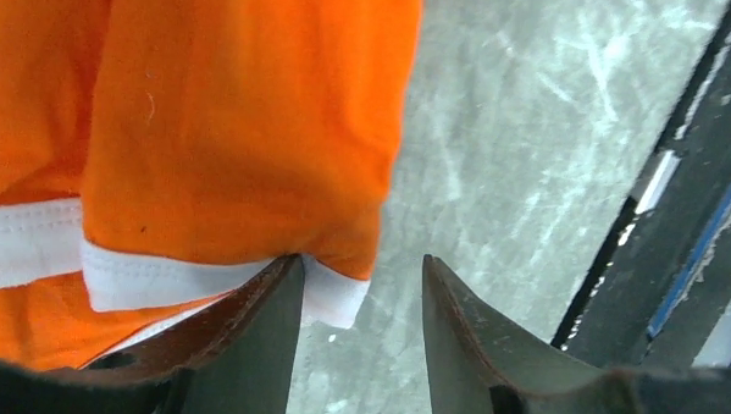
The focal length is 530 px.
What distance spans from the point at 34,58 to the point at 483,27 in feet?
0.404

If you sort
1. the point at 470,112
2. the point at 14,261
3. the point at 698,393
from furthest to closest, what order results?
1. the point at 470,112
2. the point at 14,261
3. the point at 698,393

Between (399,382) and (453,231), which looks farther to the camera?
(399,382)

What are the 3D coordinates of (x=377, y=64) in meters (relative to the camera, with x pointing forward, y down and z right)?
(0.143, -0.039, 0.003)

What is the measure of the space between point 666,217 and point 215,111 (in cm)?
21.8

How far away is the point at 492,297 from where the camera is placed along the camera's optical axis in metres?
0.220

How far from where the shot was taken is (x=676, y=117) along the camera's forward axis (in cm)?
22.2

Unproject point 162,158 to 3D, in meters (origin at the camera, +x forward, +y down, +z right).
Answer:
(0.127, -0.012, -0.048)

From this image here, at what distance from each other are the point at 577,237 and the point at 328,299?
12.3 centimetres

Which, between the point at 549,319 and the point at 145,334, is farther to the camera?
the point at 549,319

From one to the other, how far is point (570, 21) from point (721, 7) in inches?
3.15

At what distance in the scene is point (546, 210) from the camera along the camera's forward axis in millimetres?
213

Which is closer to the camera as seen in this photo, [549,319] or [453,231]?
[453,231]

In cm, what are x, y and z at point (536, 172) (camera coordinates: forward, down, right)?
(20.1, -1.3, 6.6)

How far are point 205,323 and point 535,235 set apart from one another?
15.7cm

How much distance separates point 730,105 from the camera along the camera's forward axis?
0.232 metres

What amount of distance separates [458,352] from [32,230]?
3.89 inches

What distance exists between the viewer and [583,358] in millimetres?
264

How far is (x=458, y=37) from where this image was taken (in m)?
0.164

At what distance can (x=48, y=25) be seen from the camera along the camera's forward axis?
112mm

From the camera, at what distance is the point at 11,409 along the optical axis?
1.49 inches

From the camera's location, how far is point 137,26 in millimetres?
117

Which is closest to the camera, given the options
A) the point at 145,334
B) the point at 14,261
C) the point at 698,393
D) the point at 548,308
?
the point at 698,393
